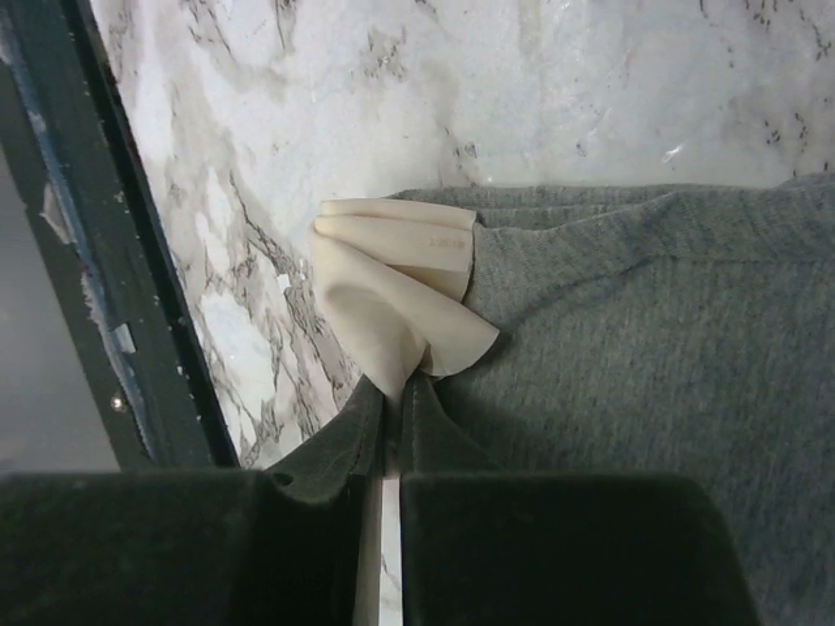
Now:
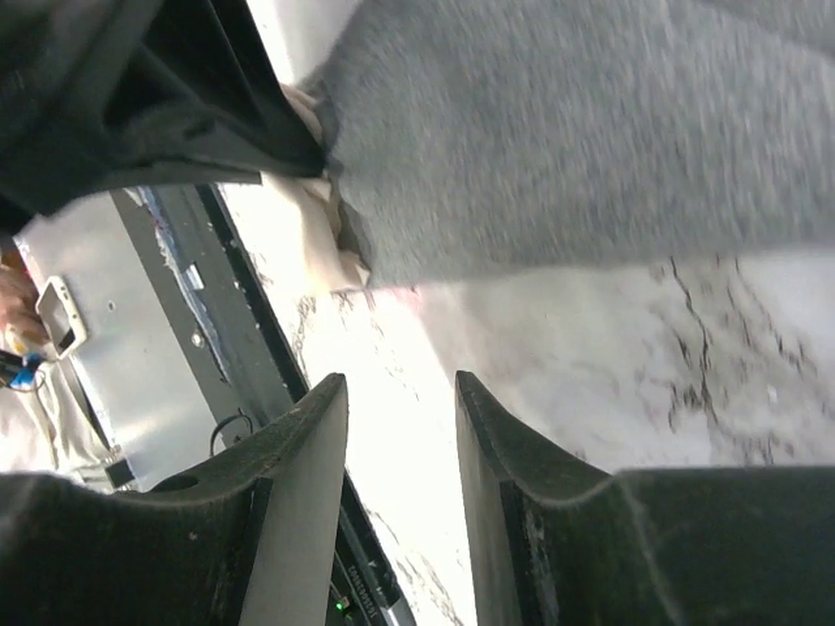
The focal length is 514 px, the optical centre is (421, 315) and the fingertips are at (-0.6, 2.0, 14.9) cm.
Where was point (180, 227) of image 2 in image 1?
[116, 282]
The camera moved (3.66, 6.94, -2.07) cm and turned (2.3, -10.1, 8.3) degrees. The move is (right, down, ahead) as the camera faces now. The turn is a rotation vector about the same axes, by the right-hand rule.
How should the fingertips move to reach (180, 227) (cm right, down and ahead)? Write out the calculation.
Same point in image 1: (116, 282)
Lens distortion: small
With the camera's turn undone = (116, 282) rotated by (-2.3, 10.1, -8.3) degrees = (228, 339)
Disparity in y = 339 - 227 = 112 px
Pixels from centre = 339 - 315 = 24 px
Depth = (focal length · move down - pixels from centre · move ahead) / disparity = (514 · 6.94 - 24 · (-2.07)) / 112 = (3567.16 - (-49.68)) / 112 = 3616.84 / 112 = 32.3 cm
Right of the camera = (x - centre x) · depth / focal length = (180 - 421) · 32.3 / 514 = -15.1 cm
Down from the camera = (y - centre y) · depth / focal length = (227 - 315) · 32.3 / 514 = -5.5 cm
From the fingertips = (right, down, depth) - fingertips = (-15.1, -5.5, 32.3) - (-0.6, 2.0, 14.9) = (-14.5, -7.5, 17.4) cm
Between the fingers? no
